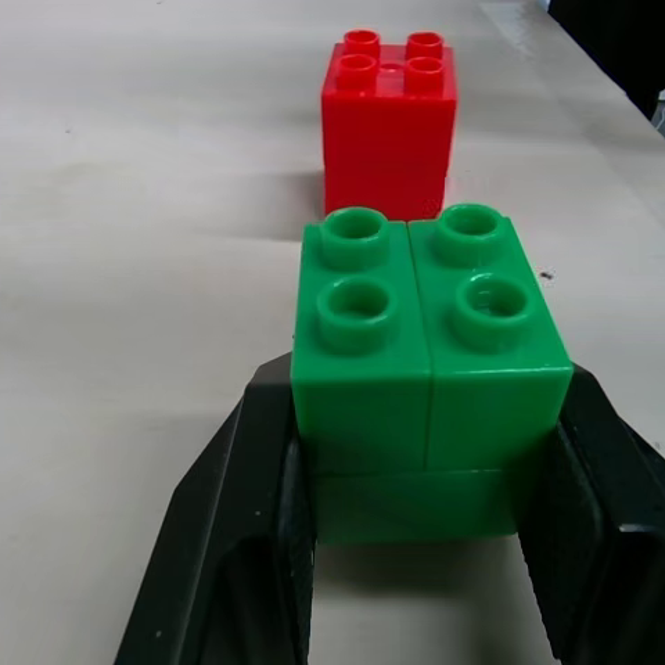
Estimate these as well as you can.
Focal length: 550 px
The width of the green cube at pixel (502, 366) is 1.6 cm.
